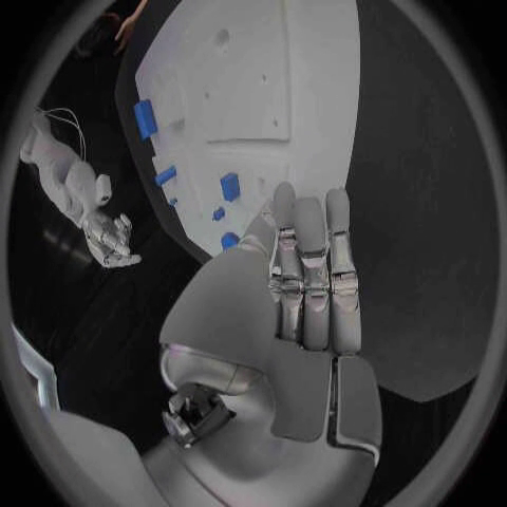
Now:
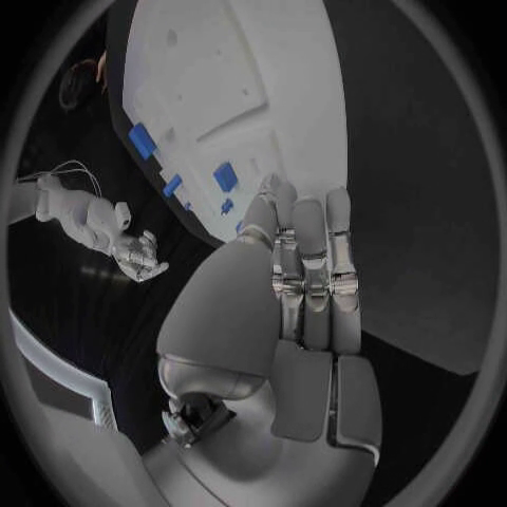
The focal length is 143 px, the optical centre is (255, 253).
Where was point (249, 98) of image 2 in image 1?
[277, 130]
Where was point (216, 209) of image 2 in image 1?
[204, 214]
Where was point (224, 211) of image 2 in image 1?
[215, 218]
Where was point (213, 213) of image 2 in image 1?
[200, 217]
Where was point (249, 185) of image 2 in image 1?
[251, 202]
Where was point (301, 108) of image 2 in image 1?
[316, 155]
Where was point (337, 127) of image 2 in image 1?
[340, 179]
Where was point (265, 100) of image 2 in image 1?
[289, 136]
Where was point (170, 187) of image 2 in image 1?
[162, 177]
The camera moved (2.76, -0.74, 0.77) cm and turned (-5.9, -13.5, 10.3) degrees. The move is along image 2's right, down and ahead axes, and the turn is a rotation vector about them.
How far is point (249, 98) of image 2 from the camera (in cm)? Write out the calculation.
Same point in image 1: (277, 130)
Lens distortion: too large to triangulate
Depth ≈ 7.6 cm
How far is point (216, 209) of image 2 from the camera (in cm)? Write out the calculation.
Same point in image 1: (204, 214)
Lens distortion: too large to triangulate
Depth ≈ 27.1 cm
